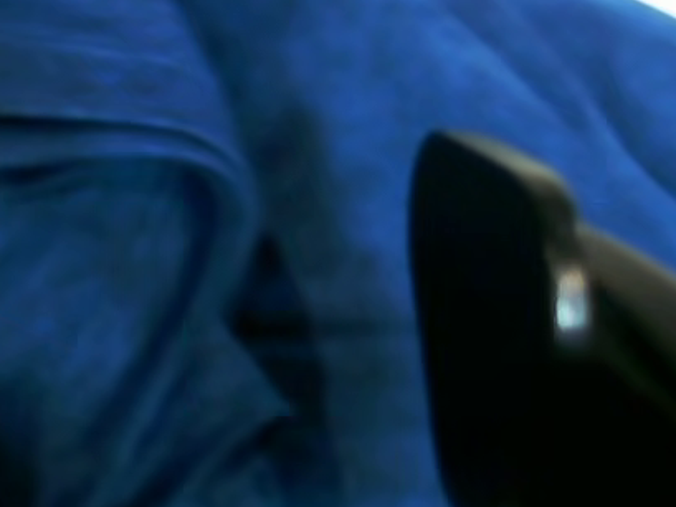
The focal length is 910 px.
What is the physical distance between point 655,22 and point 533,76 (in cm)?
2.5

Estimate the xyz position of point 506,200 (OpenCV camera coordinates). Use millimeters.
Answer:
(15, -5, 91)

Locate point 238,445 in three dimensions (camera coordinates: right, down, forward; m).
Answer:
(-0.019, 0.035, 0.165)

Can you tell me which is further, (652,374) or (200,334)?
(200,334)

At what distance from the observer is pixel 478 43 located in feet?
0.564

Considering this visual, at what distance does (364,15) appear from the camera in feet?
0.540

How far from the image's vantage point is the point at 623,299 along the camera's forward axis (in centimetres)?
8.4

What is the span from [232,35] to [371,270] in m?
0.050

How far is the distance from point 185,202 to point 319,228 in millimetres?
24

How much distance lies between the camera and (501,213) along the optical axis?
0.092 m

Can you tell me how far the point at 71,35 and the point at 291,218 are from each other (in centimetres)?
5.2

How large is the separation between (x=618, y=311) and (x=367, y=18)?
0.315ft

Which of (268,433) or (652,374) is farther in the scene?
(268,433)

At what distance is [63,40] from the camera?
0.524 ft

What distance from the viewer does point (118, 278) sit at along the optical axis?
0.159m

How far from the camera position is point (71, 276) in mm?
158

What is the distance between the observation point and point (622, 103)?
6.99 inches

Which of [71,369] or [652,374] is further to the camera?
[71,369]

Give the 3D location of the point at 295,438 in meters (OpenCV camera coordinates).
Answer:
(-0.009, 0.034, 0.167)

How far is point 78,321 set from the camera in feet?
0.515

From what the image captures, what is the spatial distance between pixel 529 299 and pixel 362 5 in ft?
0.307
